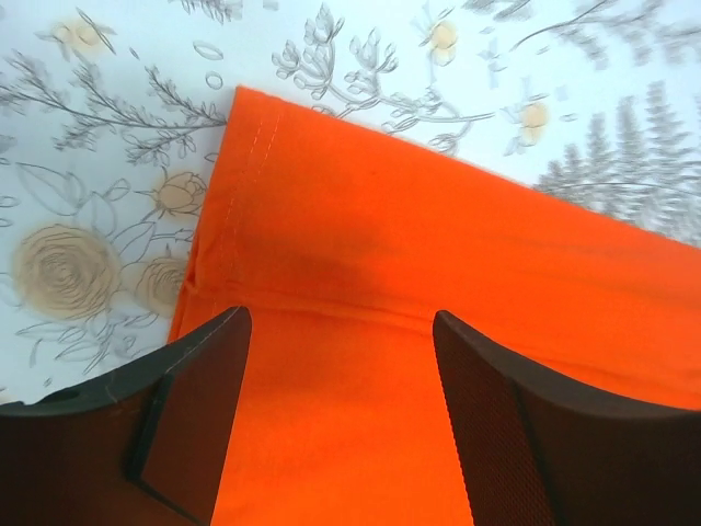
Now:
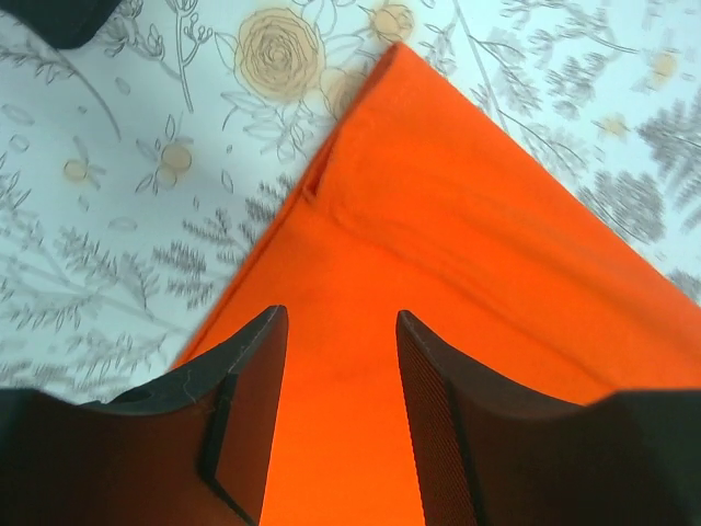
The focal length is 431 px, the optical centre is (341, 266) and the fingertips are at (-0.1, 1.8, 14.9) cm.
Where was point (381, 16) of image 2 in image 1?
[167, 192]
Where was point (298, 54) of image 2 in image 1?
[87, 263]
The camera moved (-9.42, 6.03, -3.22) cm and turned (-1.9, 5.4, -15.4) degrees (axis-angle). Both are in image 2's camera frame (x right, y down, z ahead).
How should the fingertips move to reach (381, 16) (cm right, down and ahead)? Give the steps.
Same point in image 1: (167, 192)
Lens distortion: small
Without the rotation = (167, 192) rotated by (1.9, -5.4, 15.4) degrees = (146, 122)
Parallax in x = 146 − 381 = -235 px
Pixels from centre = 146 − 341 = -195 px
Depth = (focal length × move right − pixels from centre × move ahead) ÷ parallax = (431 × (-9.42) − (-195) × (-3.22)) ÷ (-235) = (-4060.02 − 627.9) ÷ (-235) = -4687.92 ÷ (-235) = 19.9 cm
Right of the camera = (x − centre x) × depth ÷ focal length = (381 − 341) × 19.9 ÷ 431 = 1.8 cm
Down from the camera = (y − centre y) × depth ÷ focal length = (16 − 266) × 19.9 ÷ 431 = -11.5 cm
From the fingertips = (right, down, depth) − fingertips = (1.8, -11.5, 19.9) − (-0.1, 1.8, 14.9) = (1.9, -13.3, 5.0) cm
Is that point where the fingertips would close? no
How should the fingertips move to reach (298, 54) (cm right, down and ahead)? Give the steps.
Same point in image 1: (87, 263)
Lens distortion: small
Without the rotation = (87, 263) rotated by (1.9, -5.4, 15.4) degrees = (41, 171)
Parallax in x = 41 − 298 = -257 px
Pixels from centre = 41 − 341 = -300 px
Depth = (focal length × move right − pixels from centre × move ahead) ÷ parallax = (431 × (-9.42) − (-300) × (-3.22)) ÷ (-257) = (-4060.02 − 966) ÷ (-257) = -5026.02 ÷ (-257) = 19.6 cm
Right of the camera ≈ -2.0 cm
Down from the camera ≈ -9.8 cm
From the fingertips = (right, down, depth) − fingertips = (-2.0, -9.8, 19.6) − (-0.1, 1.8, 14.9) = (-1.9, -11.6, 4.7) cm
Is that point where the fingertips would close? no
